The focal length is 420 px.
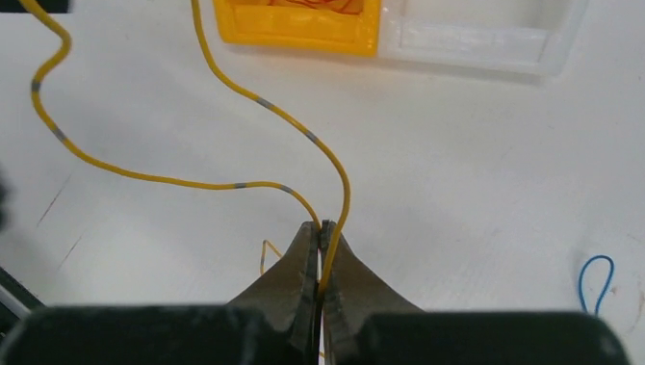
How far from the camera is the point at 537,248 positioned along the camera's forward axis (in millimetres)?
277

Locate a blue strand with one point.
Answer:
(611,269)

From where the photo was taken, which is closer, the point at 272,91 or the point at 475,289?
the point at 475,289

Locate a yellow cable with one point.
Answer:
[230, 84]

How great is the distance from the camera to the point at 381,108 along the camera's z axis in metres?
0.316

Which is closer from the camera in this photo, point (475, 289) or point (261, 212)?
point (475, 289)

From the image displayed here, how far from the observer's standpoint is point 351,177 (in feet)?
1.015

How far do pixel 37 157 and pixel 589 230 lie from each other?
44.1 centimetres

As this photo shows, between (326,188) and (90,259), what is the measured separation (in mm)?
200

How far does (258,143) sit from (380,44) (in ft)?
0.389

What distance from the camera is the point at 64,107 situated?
0.369 metres

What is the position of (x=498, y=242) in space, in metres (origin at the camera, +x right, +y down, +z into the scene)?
(0.120, 0.041, 0.283)

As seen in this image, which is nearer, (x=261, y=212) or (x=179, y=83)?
(x=261, y=212)

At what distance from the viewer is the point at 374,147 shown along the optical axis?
311 millimetres

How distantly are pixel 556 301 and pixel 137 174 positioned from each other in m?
0.325

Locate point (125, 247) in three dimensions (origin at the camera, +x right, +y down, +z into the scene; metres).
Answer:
(-0.157, 0.052, 0.330)

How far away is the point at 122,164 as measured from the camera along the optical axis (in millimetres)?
346

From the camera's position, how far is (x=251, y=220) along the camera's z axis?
316 millimetres

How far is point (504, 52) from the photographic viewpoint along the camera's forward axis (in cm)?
27.2
